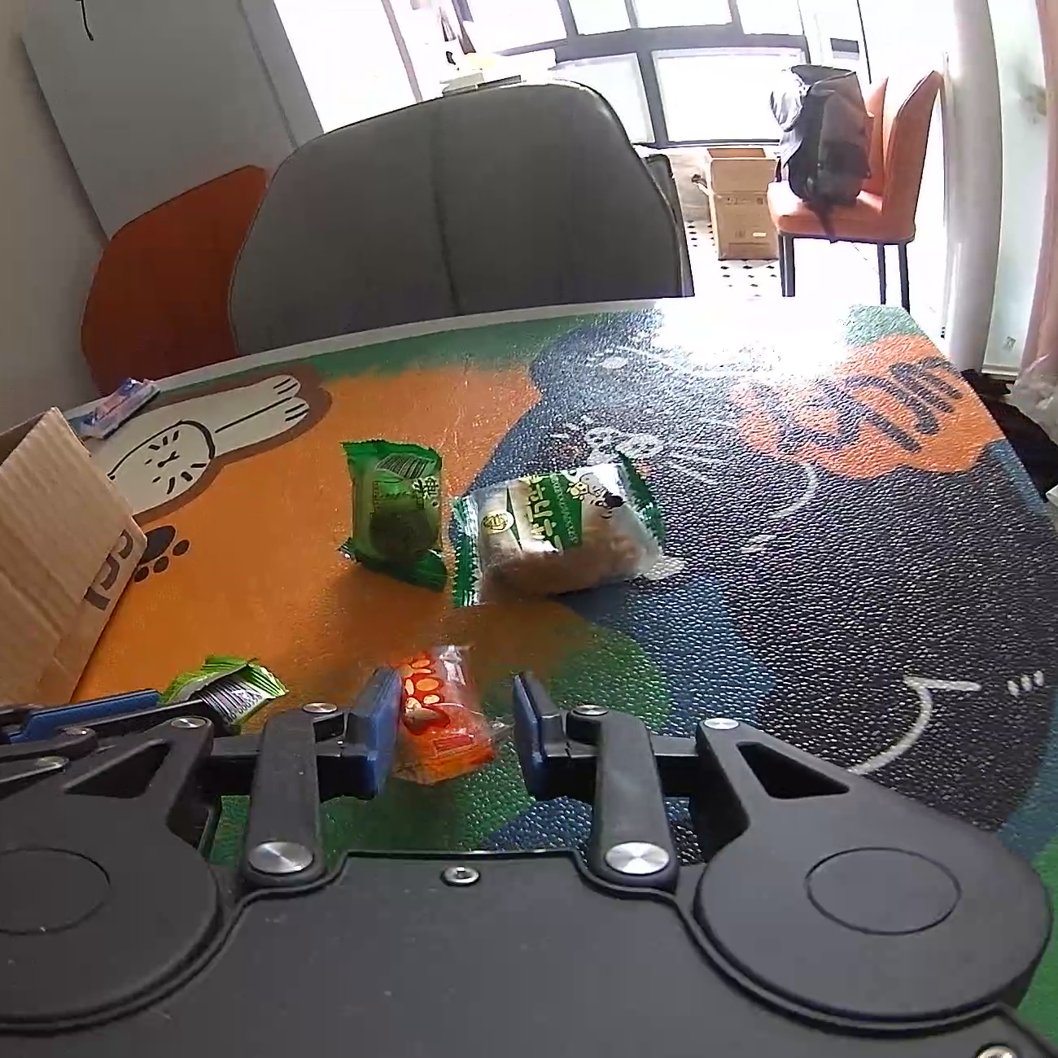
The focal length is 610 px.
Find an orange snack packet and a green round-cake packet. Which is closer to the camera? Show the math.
Orange snack packet: pixel (443, 709), depth ~ 13.5 cm
Green round-cake packet: pixel (399, 513), depth ~ 23.8 cm
Compare the depths: 13.5 < 23.8
Answer: orange snack packet
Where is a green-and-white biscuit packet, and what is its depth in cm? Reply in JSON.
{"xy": [557, 530], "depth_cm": 21.4}
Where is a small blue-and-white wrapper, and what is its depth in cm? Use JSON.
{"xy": [118, 404], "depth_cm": 48.1}
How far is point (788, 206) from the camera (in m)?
1.29
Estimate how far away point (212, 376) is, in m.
0.50
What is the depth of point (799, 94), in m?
1.10
